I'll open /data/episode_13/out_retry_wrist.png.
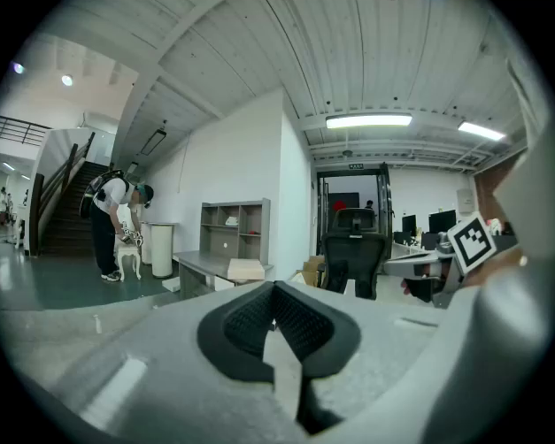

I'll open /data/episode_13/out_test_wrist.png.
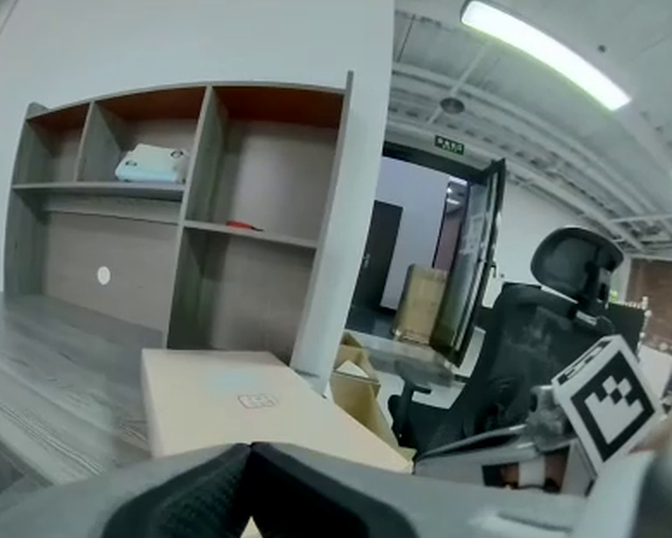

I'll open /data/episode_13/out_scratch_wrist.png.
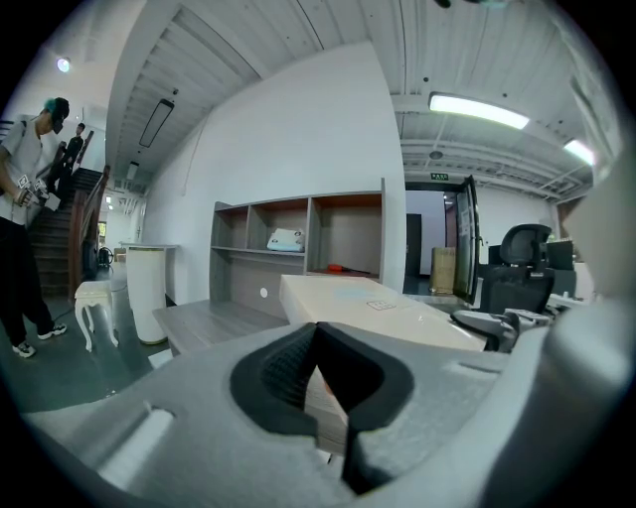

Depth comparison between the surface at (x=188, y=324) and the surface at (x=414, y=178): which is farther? The surface at (x=414, y=178)
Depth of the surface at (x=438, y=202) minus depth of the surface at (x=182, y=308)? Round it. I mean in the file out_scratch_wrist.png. 247 centimetres
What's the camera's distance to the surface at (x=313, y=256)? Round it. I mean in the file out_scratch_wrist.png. 56 centimetres
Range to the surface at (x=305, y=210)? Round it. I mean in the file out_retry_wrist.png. 217 centimetres
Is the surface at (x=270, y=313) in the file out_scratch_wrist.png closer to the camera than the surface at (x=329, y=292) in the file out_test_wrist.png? No
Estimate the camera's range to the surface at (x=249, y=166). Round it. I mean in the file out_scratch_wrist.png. 83 centimetres
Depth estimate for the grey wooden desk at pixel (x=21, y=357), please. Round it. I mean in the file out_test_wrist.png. 21 centimetres
